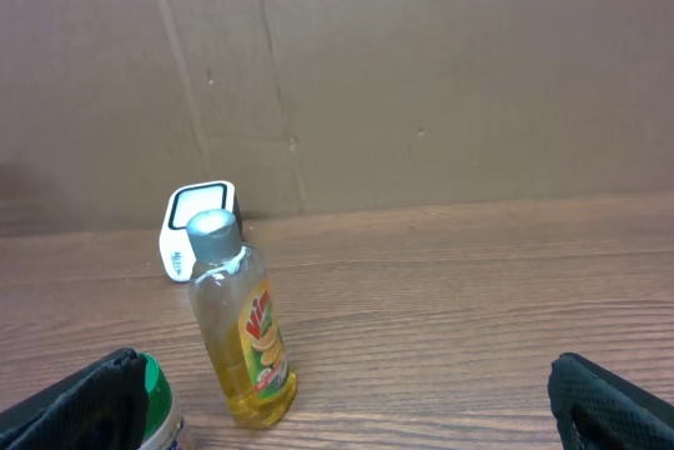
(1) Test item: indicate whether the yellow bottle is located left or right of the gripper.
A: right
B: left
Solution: B
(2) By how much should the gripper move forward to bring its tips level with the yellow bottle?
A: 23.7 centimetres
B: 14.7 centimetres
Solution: B
